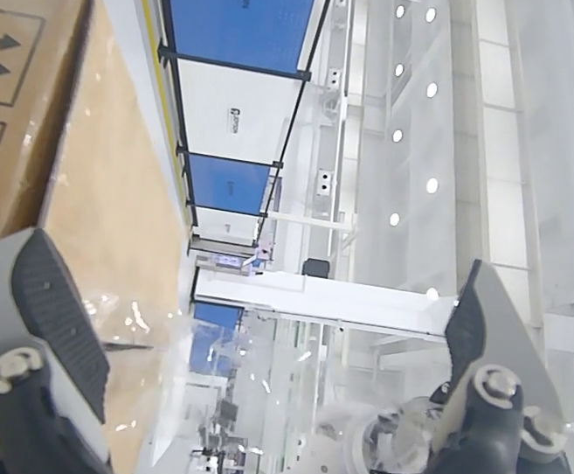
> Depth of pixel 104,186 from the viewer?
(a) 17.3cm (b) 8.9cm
a
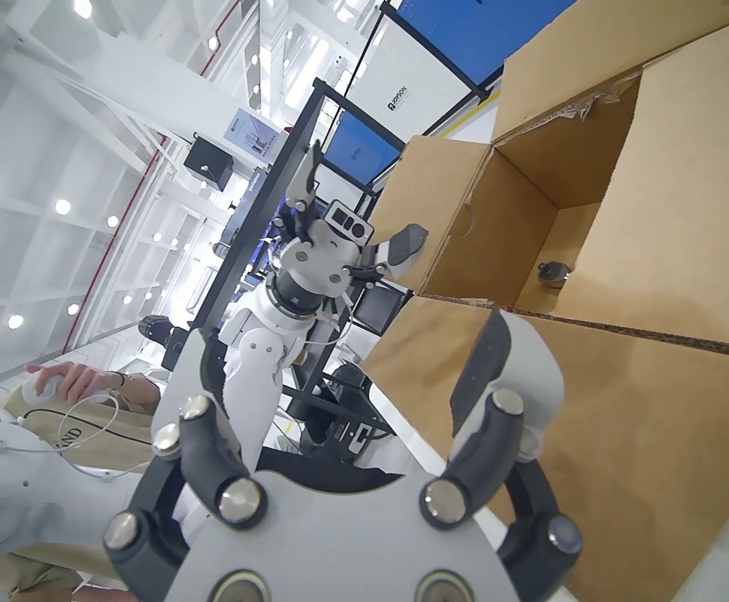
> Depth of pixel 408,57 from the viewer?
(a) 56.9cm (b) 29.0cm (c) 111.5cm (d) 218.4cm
d
